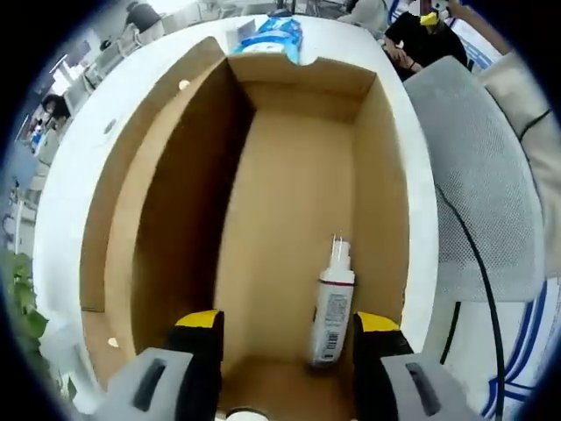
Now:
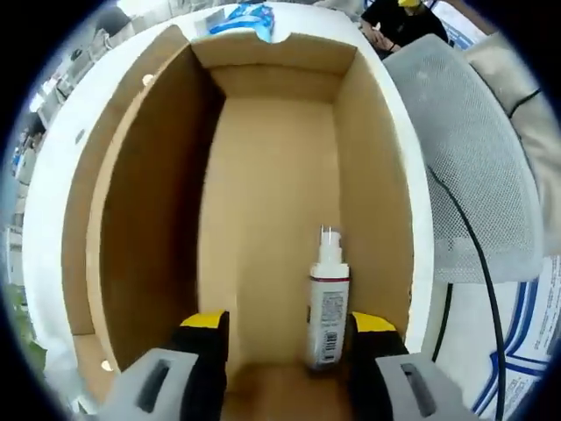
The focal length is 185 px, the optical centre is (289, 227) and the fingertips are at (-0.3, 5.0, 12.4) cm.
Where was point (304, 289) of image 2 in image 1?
[312, 290]
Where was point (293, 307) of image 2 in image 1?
[300, 306]
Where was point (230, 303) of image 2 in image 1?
[244, 298]
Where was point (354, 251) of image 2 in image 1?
[361, 259]
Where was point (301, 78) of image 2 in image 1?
[324, 98]
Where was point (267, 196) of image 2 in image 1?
[287, 206]
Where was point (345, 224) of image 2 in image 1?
[355, 235]
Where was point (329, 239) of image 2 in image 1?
[339, 247]
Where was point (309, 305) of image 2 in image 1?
[316, 305]
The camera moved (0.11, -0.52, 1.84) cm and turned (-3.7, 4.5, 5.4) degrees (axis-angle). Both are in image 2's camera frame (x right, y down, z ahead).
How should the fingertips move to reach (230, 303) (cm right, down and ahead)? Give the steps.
In image 1: (244, 298)
Lens distortion: too large to triangulate
Depth by eye ~ 14.2 cm
Right of the camera ~ -4.9 cm
Down from the camera ~ 6.4 cm
From the fingertips = (right, down, depth) - fingertips = (-4.9, 6.4, 14.2) - (-0.3, 5.0, 12.4) = (-4.6, 1.4, 1.8) cm
Between the fingers? no
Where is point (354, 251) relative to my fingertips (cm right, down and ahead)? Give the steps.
In image 1: (361, 259)
Lens distortion: too large to triangulate
Depth by eye ~ 13.4 cm
Right of the camera ~ 5.0 cm
Down from the camera ~ 1.8 cm
From the fingertips = (right, down, depth) - fingertips = (5.0, 1.8, 13.4) - (-0.3, 5.0, 12.4) = (5.3, -3.2, 1.0) cm
Between the fingers? no
